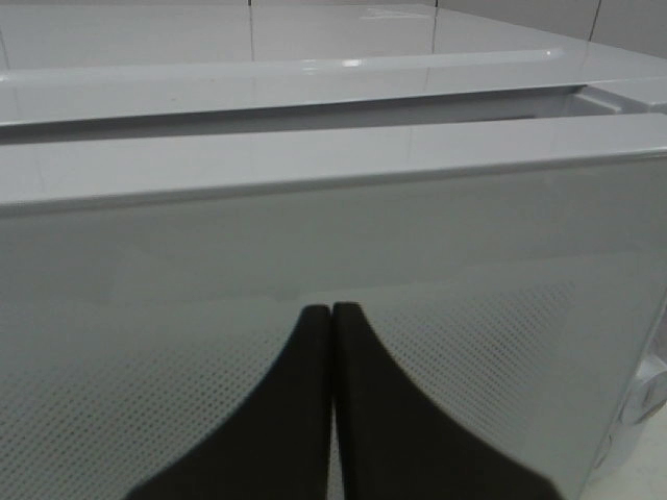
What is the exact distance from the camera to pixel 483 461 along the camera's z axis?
62 mm

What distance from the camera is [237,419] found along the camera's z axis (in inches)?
2.94

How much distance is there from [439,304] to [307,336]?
0.190ft

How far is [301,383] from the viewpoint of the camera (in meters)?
0.084

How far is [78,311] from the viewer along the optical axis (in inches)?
4.64

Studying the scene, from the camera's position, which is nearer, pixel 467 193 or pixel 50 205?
pixel 50 205

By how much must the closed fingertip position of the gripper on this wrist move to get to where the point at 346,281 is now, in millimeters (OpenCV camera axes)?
(4, -17, 14)

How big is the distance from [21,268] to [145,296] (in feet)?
0.085

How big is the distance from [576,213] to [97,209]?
0.124 meters

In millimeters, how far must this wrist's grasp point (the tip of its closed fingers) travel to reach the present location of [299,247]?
29

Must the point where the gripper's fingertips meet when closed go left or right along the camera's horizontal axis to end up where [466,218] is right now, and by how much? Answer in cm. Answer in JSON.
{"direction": "right", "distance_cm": 3.6}

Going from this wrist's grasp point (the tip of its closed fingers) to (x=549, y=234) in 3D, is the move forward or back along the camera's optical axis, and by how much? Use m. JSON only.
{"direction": "forward", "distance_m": 0.025}

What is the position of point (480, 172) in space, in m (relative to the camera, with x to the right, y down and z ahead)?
(0.038, -0.014, 0.131)

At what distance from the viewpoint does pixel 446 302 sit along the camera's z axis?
146mm

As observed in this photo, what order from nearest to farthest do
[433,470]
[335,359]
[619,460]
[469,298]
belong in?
[433,470], [335,359], [469,298], [619,460]

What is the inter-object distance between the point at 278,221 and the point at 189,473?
0.226 ft

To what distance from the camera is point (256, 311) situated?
0.131 metres

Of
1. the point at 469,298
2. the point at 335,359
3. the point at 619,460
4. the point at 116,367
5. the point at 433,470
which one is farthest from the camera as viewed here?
the point at 619,460

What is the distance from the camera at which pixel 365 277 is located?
135 mm

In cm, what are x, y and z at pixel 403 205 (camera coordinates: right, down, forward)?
(1.8, -0.5, 13.0)

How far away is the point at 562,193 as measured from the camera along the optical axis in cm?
14.1

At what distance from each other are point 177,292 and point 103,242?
0.020 metres

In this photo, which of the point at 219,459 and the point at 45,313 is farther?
the point at 45,313

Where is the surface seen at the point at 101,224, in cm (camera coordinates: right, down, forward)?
(-5.0, -0.1, 11.1)

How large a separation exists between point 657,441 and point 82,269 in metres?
0.401

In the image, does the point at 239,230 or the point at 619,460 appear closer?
the point at 239,230

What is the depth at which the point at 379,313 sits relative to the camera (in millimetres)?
141
